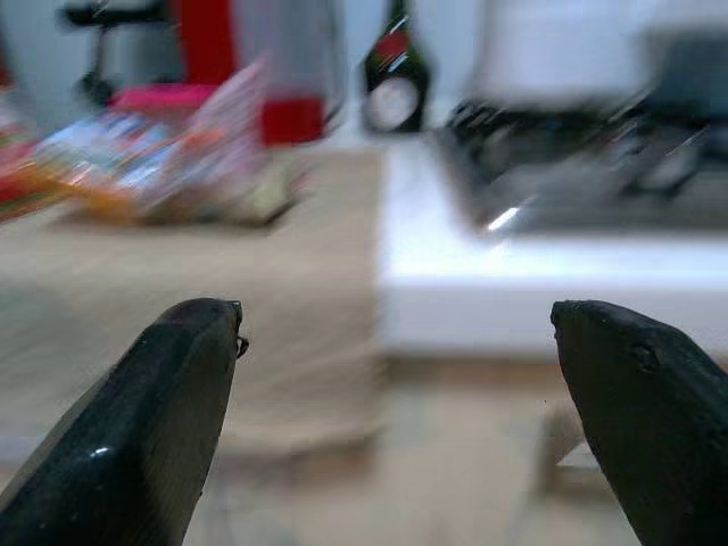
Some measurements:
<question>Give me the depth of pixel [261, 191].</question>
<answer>Somewhere near 0.216 m.</answer>
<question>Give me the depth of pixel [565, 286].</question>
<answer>Somewhere near 0.193 m.</answer>
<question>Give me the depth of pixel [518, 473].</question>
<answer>Somewhere near 0.235 m.</answer>
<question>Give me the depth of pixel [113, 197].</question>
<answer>Somewhere near 0.224 m.</answer>
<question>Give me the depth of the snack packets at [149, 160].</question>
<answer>Somewhere near 0.226 m.</answer>
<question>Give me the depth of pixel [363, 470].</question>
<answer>Somewhere near 0.241 m.</answer>
